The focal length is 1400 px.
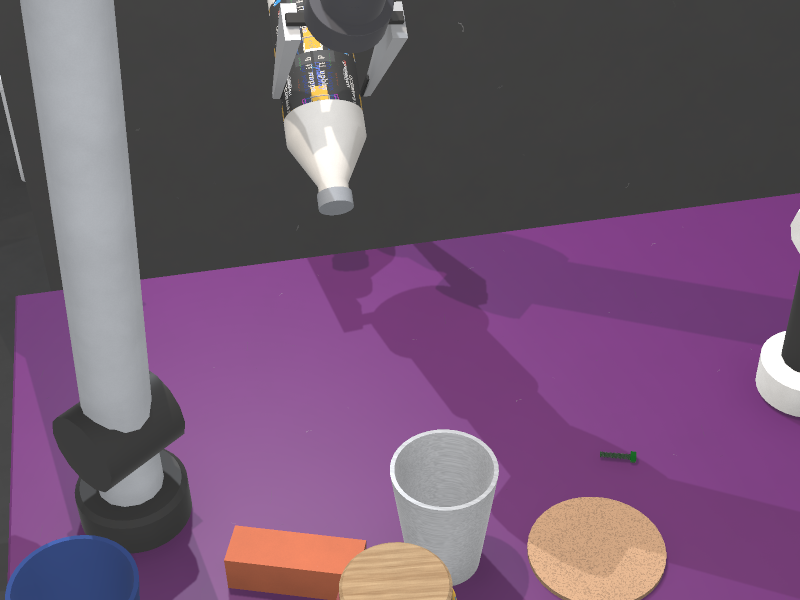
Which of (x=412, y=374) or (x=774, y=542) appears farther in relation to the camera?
(x=412, y=374)

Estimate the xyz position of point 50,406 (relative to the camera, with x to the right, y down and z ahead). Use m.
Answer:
(-0.278, 0.085, 1.114)

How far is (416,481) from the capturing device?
972 mm

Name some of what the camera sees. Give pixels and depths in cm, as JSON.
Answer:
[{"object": "coaster", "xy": [596, 550], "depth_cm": 99.0}, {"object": "block", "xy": [288, 562], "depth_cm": 95.4}]

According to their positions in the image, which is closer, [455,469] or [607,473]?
[455,469]

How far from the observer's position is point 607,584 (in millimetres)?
967

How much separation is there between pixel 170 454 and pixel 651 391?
0.38 m

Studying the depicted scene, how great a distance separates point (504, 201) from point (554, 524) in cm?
67.1

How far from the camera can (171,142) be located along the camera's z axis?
1.48 metres

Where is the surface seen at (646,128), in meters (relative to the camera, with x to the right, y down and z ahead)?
(0.280, -0.195, 1.591)

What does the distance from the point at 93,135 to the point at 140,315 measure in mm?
158

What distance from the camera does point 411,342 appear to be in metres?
1.16

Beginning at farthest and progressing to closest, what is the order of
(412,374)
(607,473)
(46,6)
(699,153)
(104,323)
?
(699,153) > (412,374) > (607,473) > (104,323) > (46,6)

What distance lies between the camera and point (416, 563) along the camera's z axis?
821mm

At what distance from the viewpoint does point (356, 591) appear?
2.646ft

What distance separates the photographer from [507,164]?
5.206ft

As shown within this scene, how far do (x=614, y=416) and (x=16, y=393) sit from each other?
0.48m

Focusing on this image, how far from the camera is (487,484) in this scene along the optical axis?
0.95m
